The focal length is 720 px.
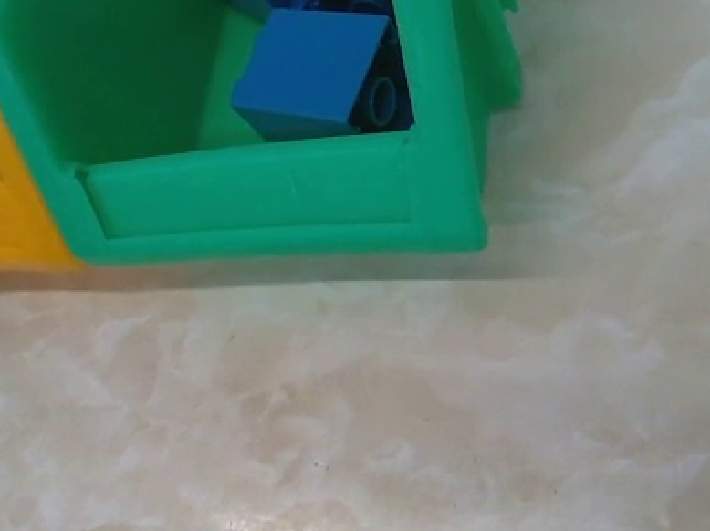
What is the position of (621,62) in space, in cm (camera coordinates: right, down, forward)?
(7.2, -5.4, 19.3)

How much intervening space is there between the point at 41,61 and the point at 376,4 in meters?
0.09

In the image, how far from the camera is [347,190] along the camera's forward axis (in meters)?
0.17

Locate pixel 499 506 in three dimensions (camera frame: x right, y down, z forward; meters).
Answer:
(0.034, 0.057, 0.164)

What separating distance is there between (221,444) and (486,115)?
118 mm

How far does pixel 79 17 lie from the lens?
0.20m

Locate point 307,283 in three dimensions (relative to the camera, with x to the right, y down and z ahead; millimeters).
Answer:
(-14, 6, 212)

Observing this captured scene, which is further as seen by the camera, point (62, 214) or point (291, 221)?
point (62, 214)

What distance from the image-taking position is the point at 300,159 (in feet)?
0.56

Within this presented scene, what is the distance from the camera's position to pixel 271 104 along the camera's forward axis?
19.4 cm

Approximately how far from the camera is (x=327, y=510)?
18.3 centimetres

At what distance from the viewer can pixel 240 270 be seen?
225 mm

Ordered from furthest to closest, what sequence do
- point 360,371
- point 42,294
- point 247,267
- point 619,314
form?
point 42,294 → point 247,267 → point 360,371 → point 619,314

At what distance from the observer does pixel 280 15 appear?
0.20 meters

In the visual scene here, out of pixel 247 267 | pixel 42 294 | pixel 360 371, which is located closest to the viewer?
pixel 360 371

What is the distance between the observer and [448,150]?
15.0 centimetres

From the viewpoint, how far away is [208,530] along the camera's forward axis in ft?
0.65

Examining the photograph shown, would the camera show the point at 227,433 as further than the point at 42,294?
No

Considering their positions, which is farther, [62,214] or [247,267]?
[247,267]

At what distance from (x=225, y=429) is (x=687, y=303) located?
12.8cm

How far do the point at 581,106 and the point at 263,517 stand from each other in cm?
14.0

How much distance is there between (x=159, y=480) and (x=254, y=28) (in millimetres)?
154

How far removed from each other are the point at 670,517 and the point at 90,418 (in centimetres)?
17.3
